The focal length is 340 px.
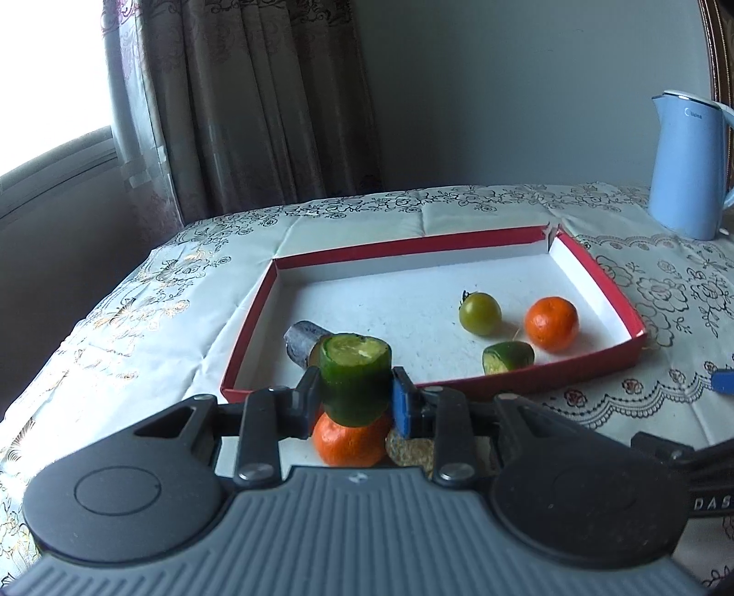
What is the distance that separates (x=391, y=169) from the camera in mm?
1305

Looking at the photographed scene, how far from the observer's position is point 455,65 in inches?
37.69

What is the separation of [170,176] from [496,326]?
0.700 metres

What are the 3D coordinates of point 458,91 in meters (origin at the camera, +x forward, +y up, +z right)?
(1.006, 0.693, 0.347)

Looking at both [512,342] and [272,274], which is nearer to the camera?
[512,342]

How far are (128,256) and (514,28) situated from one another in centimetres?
133.8

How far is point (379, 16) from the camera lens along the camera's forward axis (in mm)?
969

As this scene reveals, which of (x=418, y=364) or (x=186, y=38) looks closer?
(x=418, y=364)

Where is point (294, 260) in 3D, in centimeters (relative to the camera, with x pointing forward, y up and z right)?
(36.4, 3.3, -6.8)

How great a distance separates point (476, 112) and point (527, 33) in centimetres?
35.7

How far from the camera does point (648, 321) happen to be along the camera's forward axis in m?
0.235

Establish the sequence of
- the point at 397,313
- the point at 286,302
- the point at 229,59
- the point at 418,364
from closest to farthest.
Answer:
the point at 418,364
the point at 397,313
the point at 286,302
the point at 229,59

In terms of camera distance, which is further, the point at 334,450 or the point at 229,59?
the point at 229,59

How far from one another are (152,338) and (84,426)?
0.435 ft

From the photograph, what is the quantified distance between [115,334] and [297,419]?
14.98 inches

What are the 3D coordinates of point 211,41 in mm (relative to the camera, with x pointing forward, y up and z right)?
(592, 592, -347)

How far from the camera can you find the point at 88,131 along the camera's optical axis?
1.913ft

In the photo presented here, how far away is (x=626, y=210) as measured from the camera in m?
0.444

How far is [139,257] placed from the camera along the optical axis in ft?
2.474

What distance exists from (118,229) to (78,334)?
1.484 ft

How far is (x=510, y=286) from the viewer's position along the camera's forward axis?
315 millimetres

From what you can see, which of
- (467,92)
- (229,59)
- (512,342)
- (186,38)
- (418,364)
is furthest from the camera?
(467,92)

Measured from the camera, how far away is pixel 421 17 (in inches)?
35.62
